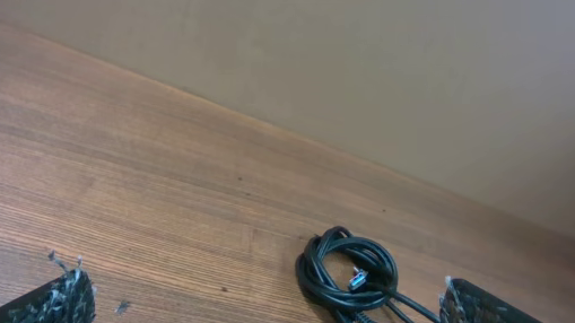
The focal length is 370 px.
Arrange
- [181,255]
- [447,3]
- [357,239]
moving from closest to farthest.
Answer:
[181,255], [357,239], [447,3]

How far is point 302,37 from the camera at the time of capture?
1.871 ft

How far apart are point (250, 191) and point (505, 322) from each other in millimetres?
376

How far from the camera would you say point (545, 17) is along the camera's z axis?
0.580 meters

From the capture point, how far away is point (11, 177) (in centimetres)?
30.1

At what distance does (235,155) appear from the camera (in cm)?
49.5

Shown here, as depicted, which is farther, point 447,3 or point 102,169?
point 447,3

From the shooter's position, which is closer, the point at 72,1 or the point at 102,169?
the point at 102,169

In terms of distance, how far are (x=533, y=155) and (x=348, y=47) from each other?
0.426 metres

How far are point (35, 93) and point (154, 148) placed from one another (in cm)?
15.2

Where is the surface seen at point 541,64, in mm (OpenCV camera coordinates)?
(420, -160, 619)

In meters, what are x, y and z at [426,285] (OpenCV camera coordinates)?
(0.164, 0.146, 0.437)

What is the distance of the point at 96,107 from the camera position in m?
0.443

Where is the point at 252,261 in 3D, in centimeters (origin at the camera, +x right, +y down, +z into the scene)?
(-3.4, 9.5, 34.6)

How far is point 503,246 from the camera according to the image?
62.7 cm

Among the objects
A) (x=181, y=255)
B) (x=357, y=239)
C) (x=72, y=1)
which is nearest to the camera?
(x=181, y=255)

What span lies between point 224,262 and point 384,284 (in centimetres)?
16.1

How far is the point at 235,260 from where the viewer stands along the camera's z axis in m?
0.338

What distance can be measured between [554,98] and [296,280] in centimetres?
59.0

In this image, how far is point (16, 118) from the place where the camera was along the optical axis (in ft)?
1.195

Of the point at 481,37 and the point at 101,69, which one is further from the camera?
the point at 481,37

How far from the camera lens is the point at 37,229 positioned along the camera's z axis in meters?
0.271

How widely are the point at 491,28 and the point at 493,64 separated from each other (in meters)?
0.060
